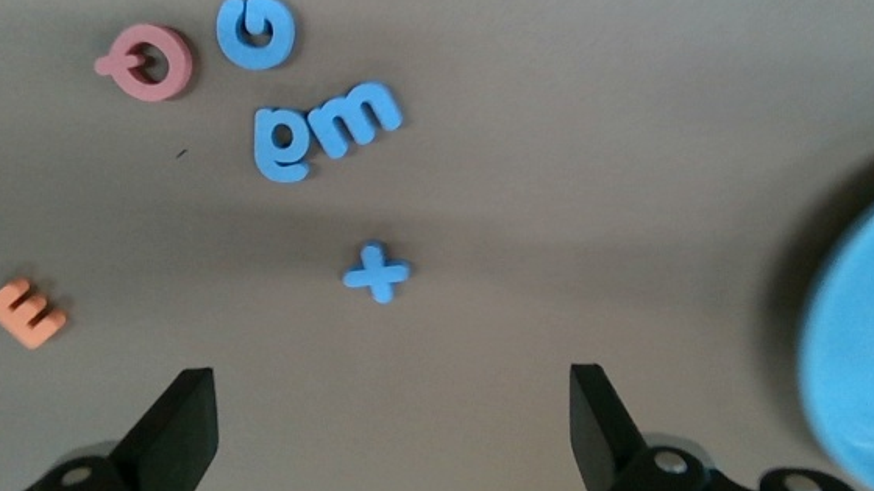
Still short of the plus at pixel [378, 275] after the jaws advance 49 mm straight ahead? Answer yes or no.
yes
